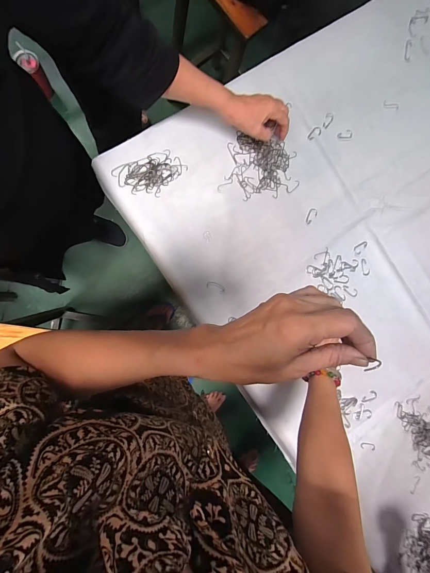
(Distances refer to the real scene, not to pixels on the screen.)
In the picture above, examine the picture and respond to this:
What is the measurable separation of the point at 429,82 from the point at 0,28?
0.801m

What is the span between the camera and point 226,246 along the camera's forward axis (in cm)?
59.9

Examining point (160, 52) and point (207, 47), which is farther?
point (207, 47)

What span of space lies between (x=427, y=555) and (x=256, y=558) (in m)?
0.678

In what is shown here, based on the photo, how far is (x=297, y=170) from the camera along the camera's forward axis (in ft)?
2.025

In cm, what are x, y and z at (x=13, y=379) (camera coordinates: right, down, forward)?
(-15.8, 7.3, 23.1)

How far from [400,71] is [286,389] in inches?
28.64

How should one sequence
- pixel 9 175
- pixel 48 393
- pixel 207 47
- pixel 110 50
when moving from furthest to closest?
pixel 207 47
pixel 110 50
pixel 9 175
pixel 48 393

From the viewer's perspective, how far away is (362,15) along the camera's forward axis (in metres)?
0.622

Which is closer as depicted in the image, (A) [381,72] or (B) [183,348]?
(B) [183,348]

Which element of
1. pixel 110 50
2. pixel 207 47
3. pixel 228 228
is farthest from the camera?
pixel 207 47

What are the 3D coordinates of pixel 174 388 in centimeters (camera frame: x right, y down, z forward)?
(-6.2, 15.3, 44.3)

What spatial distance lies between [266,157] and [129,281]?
0.916 m

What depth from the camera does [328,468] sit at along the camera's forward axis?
0.377m

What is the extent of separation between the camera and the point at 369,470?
0.626m

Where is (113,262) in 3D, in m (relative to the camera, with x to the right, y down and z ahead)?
(-0.451, -0.109, 1.313)

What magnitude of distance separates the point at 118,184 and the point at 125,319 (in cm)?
89.2

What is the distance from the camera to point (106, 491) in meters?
0.189

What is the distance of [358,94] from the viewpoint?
638 millimetres

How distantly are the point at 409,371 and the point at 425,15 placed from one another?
31.06 inches

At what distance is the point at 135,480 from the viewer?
0.700 feet

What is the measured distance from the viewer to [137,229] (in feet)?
1.903

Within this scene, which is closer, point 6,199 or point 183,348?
point 183,348
